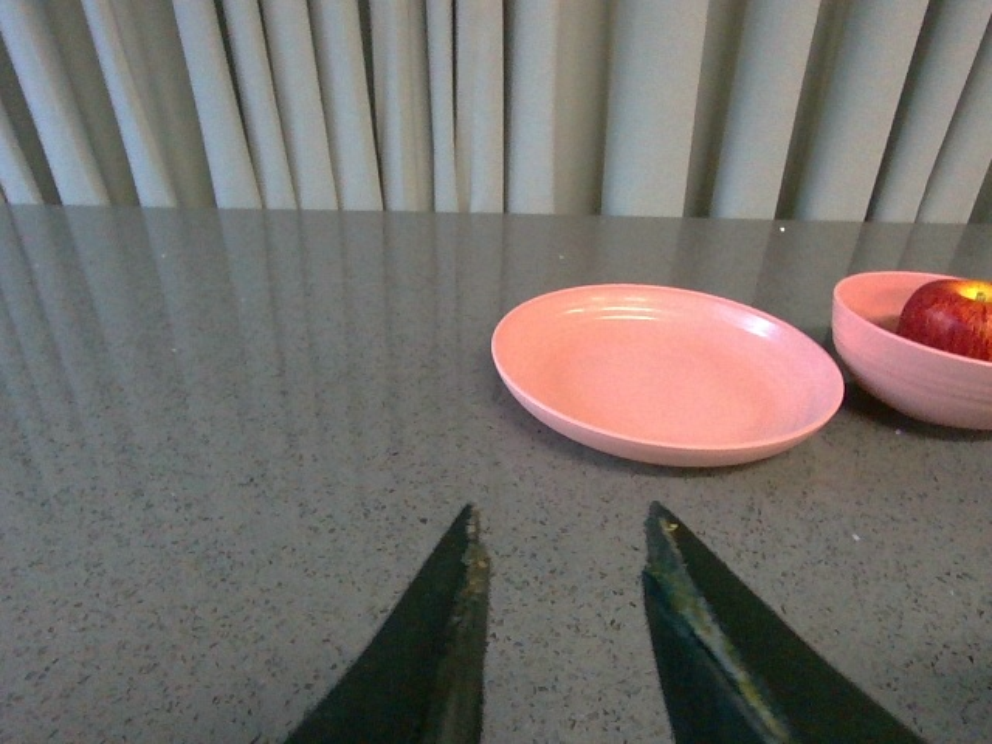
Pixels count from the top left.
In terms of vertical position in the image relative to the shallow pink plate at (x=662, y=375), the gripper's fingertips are further down.
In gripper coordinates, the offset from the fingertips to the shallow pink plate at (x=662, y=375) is 9 cm to the right, 12 cm down and 25 cm forward.
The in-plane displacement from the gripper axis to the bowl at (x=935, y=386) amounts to 21 cm to the right and 8 cm down.
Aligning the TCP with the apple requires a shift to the right.
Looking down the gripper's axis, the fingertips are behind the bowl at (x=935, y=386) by 18 cm.
